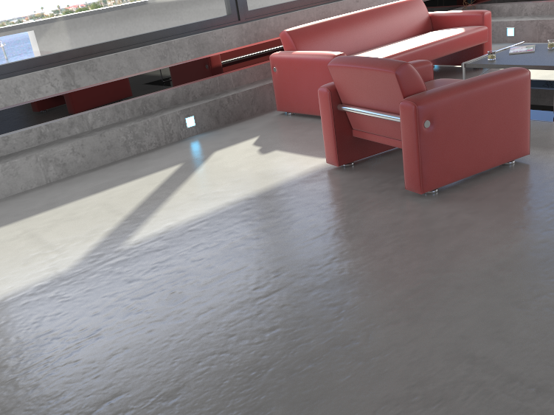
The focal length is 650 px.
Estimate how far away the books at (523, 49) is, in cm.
639.3
